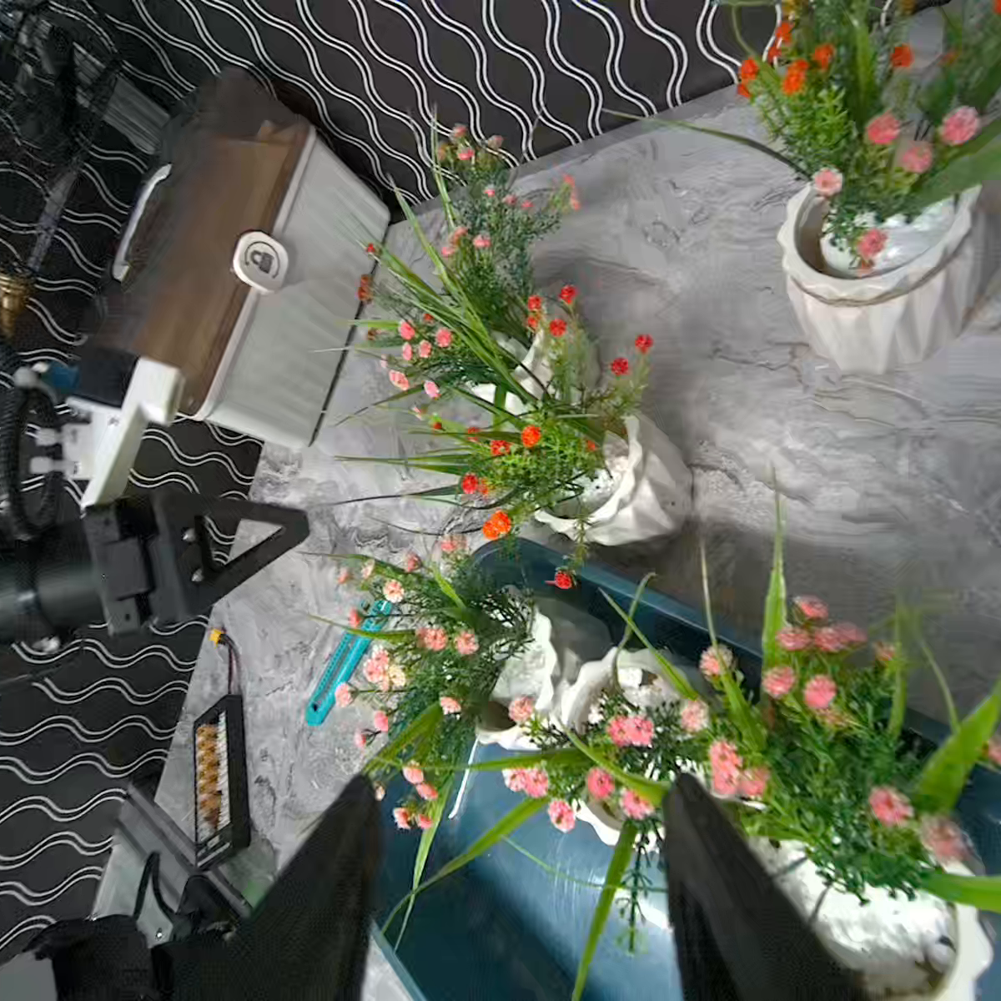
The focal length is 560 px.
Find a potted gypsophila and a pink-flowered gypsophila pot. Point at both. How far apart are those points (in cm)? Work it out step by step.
Potted gypsophila: at (884, 119), depth ~ 19.9 cm
Pink-flowered gypsophila pot: at (878, 318), depth ~ 28.4 cm
Difference in the image plane ~ 6.6 cm
Depth difference = 28.4 - 19.9 = 8.5 cm
Straight-line distance = sqrt(difference in the image plane**2 + depth difference**2) = sqrt(6.6**2 + 8.5**2) = 10.8 cm
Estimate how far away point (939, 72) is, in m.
0.227
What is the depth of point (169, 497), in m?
0.305
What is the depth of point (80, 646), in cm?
63.8
